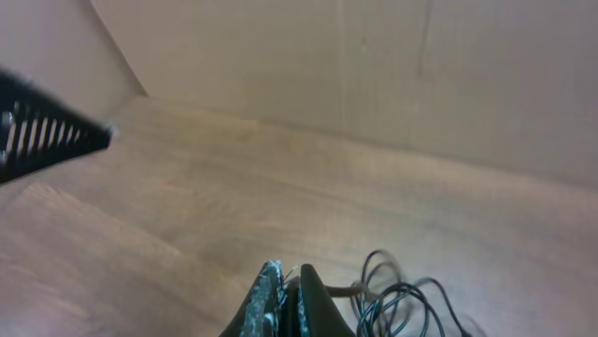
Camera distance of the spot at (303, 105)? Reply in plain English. The spot at (303, 105) has a depth from the camera of 69.7 centimeters.
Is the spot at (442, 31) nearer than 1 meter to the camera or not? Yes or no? yes
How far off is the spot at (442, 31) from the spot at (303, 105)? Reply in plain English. The Euclidean distance from the spot at (303, 105) to the spot at (442, 31) measures 32.5 centimeters.
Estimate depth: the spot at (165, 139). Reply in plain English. The z-distance from the camera to the spot at (165, 139) is 82.1 centimeters.
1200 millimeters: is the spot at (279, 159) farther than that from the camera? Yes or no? no
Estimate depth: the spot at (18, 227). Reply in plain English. The estimated depth of the spot at (18, 227) from the camera is 70.6 centimeters.
